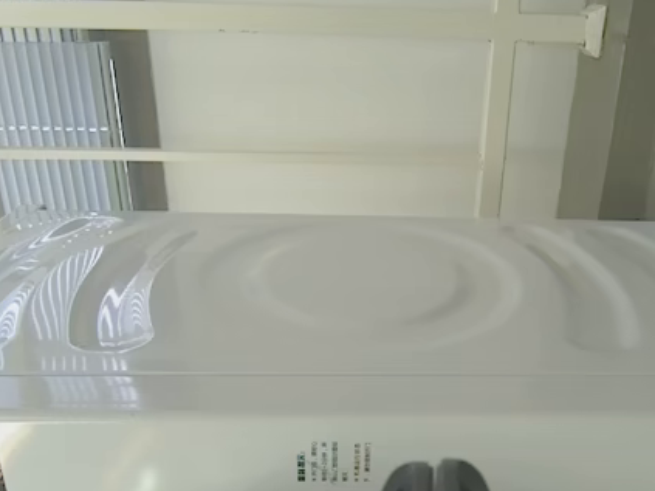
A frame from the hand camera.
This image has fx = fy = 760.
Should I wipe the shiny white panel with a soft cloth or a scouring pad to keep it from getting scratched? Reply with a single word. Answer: Cloth
Tell me the distance from the camera to the machine at (x=505, y=316). Answer: The camera is 20.8 inches from the machine at (x=505, y=316).
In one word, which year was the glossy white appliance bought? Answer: Unknown
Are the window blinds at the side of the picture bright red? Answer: No, the blinds are a pale whitish-blue colour.
From the camera, how far is the point at (x=109, y=313)? Answer: It's roughly 21.6 inches from the lens.
which is nearer, the point at (x=589, y=358) or the point at (x=341, y=27) Answer: Closer: the point at (x=589, y=358)
